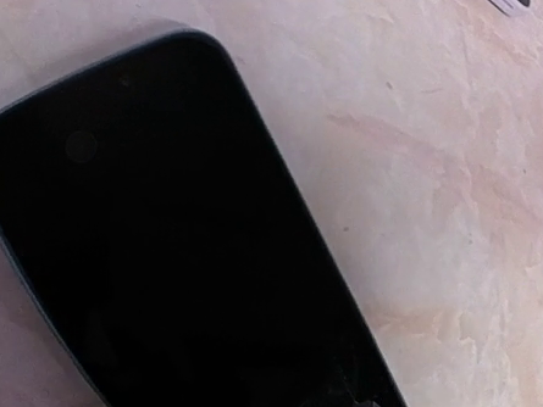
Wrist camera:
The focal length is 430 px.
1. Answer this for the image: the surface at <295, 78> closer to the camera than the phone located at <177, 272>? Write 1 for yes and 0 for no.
0
